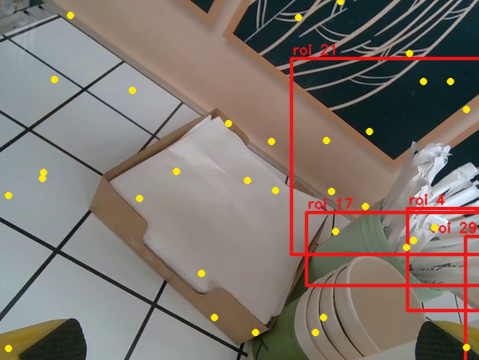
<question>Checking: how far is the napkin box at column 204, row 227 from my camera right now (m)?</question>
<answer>0.356</answer>
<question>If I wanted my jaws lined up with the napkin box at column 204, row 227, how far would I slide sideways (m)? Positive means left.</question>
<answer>+0.046</answer>
